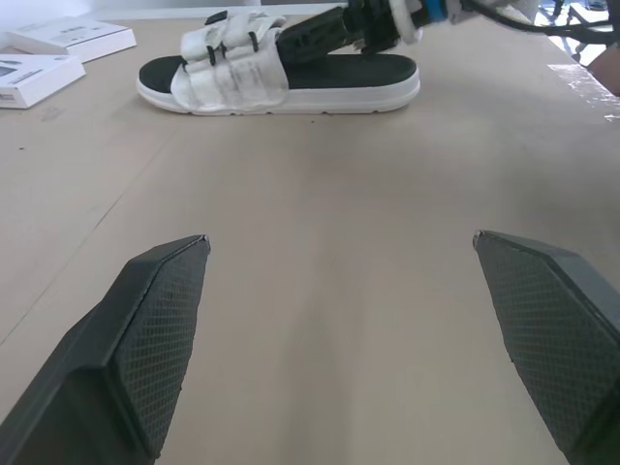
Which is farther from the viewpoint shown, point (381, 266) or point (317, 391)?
point (381, 266)

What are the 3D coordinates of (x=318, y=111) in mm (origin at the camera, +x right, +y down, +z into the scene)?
(5, -114, 354)

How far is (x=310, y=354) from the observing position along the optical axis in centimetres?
17.0

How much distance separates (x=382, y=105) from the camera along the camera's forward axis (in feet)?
1.099

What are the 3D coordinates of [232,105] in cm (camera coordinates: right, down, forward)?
(-7.3, -11.7, 34.5)

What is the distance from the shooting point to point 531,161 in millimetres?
286

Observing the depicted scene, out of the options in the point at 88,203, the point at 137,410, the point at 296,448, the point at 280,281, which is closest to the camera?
the point at 137,410

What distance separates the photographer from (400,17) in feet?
0.907

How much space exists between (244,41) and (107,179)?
0.158 metres

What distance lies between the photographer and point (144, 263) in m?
0.074

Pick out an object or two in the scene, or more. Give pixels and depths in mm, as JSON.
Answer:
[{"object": "strapped sandal", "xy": [282, 73], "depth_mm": 319}]

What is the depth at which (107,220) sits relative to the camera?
25.9cm

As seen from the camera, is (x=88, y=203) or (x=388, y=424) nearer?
(x=388, y=424)

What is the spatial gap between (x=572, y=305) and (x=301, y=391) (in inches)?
4.61

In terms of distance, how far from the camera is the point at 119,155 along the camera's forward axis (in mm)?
323

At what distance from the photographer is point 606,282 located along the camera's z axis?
0.066 m

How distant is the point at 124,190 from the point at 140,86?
0.136 m

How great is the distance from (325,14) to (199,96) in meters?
0.129
